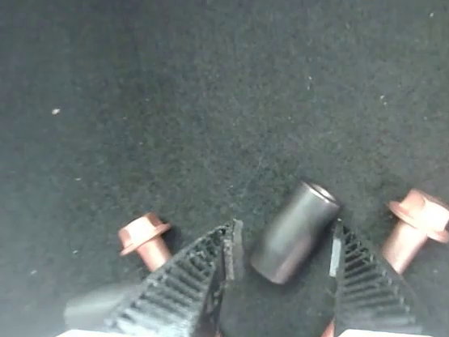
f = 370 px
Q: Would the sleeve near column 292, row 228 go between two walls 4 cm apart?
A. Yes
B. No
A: A.
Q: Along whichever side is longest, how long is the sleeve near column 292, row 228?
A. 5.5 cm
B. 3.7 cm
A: B.
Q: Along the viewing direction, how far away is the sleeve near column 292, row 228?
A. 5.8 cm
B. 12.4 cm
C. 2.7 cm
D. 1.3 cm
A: B.
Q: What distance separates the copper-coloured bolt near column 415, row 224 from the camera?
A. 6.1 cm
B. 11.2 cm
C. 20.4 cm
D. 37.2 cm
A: B.
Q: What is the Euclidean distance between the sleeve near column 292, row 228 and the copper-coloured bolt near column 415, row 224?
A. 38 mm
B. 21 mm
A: A.
